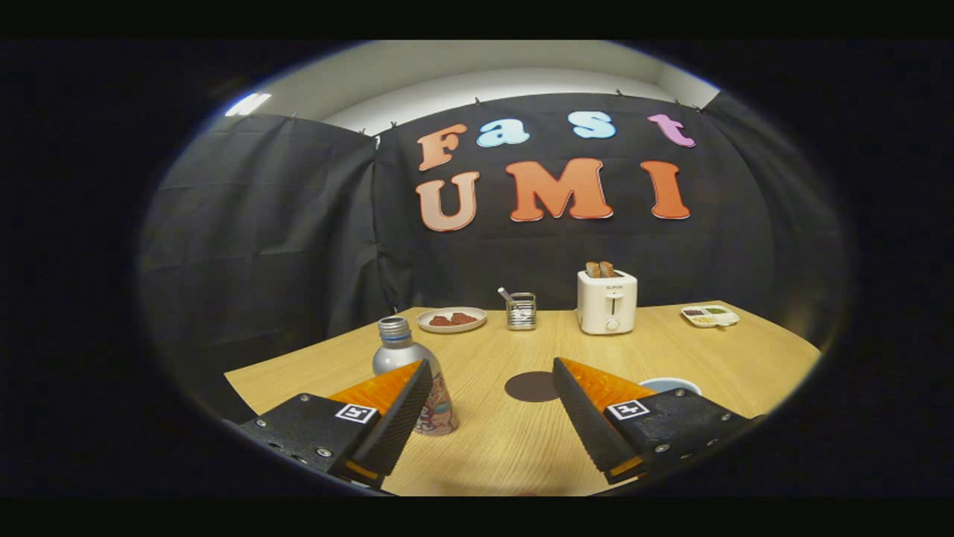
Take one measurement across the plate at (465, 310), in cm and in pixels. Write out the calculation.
True size ≈ 21.1 cm
Opposite edges: (417, 322), (486, 318)
Size in the image = sqrt((486 - 417)^2 + (322 - 318)^2) = 69 px
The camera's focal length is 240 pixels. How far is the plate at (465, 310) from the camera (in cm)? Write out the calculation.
Distance from the camera = focal length * true size / size in the image = 240 * 21.1 / 69 = 73.4 cm
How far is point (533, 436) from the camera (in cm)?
21.8
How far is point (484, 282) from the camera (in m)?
1.00
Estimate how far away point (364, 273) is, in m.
1.10
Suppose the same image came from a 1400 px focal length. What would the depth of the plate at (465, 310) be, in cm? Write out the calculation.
Distance from the camera = focal length * true size / size in the image = 1400 * 21.1 / 69 = 428.1 cm
